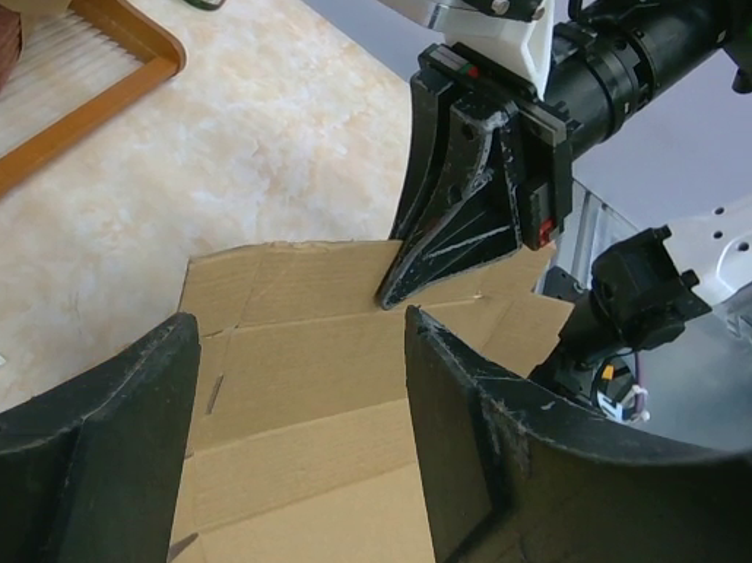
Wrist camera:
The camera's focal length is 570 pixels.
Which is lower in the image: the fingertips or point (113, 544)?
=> point (113, 544)
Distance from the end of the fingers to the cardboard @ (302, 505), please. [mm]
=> 255
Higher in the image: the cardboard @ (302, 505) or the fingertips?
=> the fingertips
